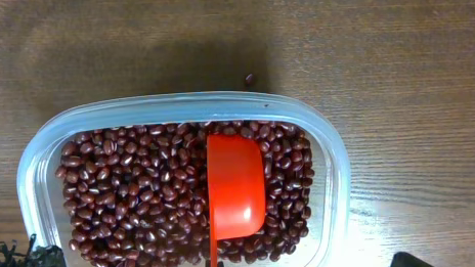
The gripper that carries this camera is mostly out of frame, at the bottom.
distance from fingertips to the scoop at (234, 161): 82 millimetres
